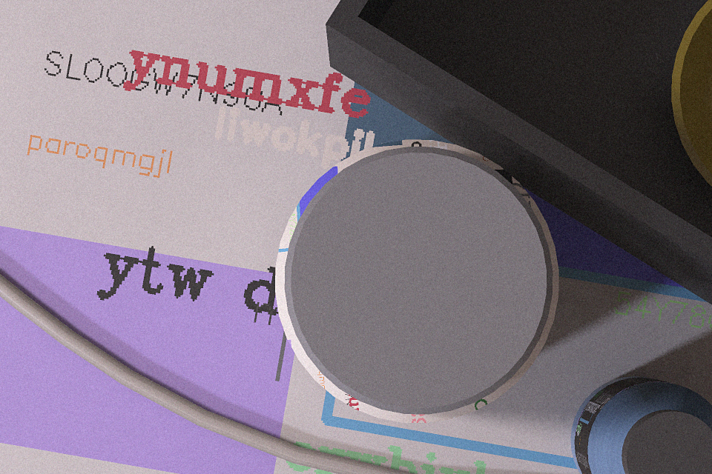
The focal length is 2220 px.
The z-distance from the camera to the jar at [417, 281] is 66.2cm.
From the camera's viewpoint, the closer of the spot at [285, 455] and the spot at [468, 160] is the spot at [468, 160].
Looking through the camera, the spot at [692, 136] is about 78.2cm away.
